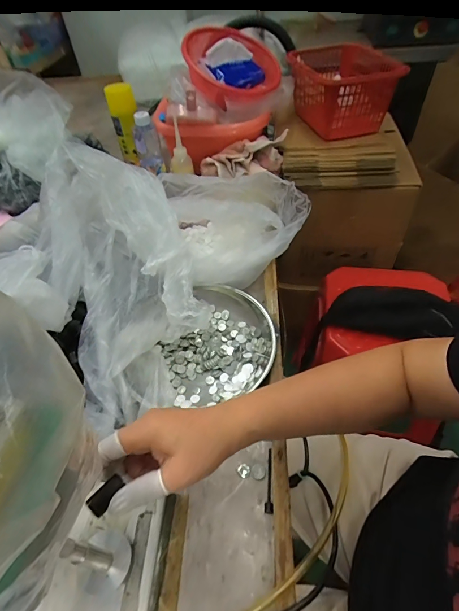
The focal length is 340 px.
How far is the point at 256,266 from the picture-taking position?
0.58 meters

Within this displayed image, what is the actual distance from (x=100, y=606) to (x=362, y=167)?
82.0cm

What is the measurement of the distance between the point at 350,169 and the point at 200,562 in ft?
2.46

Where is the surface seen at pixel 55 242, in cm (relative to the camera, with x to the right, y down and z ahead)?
(-23.8, -8.6, 46.9)

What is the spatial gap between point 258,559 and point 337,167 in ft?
2.35

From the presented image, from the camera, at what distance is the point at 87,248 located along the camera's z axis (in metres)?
0.50

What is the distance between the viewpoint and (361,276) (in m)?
0.83

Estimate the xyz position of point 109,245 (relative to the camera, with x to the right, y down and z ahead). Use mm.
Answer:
(-172, -87, 496)

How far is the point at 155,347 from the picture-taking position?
1.703 ft

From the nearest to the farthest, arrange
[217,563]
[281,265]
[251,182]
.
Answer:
[217,563]
[251,182]
[281,265]

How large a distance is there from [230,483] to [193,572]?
94mm

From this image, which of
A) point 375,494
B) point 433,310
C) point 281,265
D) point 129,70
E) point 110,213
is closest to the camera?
point 375,494

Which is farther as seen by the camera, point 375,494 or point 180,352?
point 180,352

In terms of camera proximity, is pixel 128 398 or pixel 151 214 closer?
pixel 128 398

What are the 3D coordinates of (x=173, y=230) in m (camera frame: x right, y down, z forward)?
(-0.083, -0.111, 0.508)

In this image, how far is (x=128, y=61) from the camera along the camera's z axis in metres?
1.17

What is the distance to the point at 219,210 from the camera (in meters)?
0.60

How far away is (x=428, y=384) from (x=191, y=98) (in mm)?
656

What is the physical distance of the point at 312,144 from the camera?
776 mm

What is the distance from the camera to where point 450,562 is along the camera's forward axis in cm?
22.9

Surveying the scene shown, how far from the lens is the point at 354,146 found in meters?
0.77

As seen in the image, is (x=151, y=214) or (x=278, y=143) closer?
(x=151, y=214)

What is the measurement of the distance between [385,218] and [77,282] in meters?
0.73
